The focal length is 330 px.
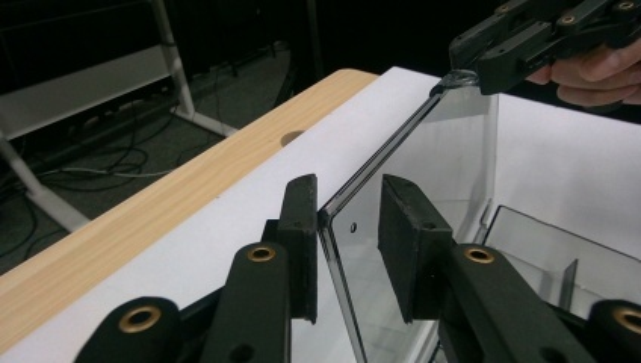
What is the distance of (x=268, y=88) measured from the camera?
2.050 meters

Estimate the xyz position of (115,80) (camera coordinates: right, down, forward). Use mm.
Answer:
(-892, -439, 1417)

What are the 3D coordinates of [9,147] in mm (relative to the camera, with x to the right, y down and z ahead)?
(-1157, -128, 1214)

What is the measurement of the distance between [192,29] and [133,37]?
0.575 metres

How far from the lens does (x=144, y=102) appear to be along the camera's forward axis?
187.7 centimetres

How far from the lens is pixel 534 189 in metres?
0.333

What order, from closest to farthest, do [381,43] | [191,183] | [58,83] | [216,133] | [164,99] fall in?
[191,183] → [381,43] → [58,83] → [216,133] → [164,99]

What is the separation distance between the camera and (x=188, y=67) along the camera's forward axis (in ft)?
6.584

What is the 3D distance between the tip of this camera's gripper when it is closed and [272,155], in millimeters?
317

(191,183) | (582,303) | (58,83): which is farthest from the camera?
(58,83)

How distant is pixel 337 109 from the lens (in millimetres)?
460

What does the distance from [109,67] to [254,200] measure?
4.679ft

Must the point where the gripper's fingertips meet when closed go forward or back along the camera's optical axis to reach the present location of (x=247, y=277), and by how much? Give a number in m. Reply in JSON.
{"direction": "back", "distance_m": 0.051}

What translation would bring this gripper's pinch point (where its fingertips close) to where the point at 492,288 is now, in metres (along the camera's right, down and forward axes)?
(0.021, 0.012, -0.055)

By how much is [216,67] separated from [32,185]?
1250 millimetres

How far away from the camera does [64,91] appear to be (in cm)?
128.6

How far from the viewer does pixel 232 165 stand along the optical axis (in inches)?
15.93

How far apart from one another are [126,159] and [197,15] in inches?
38.28

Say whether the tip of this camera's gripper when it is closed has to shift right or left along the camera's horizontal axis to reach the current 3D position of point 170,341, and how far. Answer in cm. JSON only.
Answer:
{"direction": "left", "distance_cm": 3.5}

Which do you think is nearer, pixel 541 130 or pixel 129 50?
pixel 541 130

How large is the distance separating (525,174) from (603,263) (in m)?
0.141

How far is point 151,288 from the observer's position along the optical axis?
0.830 feet

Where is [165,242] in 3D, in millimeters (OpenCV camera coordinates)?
(-136, 53, 286)

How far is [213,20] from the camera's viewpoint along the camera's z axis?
2.002 metres

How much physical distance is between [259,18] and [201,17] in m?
0.464

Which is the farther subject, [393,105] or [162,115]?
[162,115]

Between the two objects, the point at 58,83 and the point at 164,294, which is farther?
the point at 58,83
